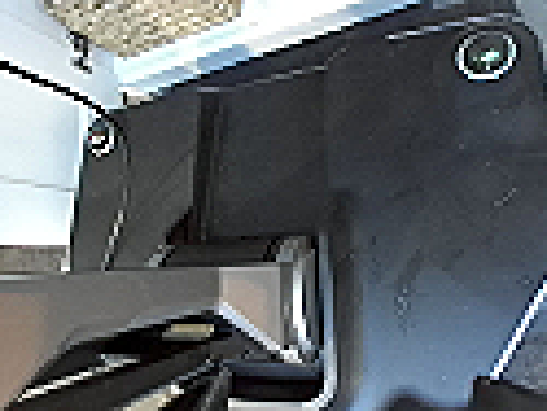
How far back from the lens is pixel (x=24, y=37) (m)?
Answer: around 0.712 meters
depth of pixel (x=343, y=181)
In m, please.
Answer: around 0.439 meters
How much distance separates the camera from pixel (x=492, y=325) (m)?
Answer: around 0.348 meters
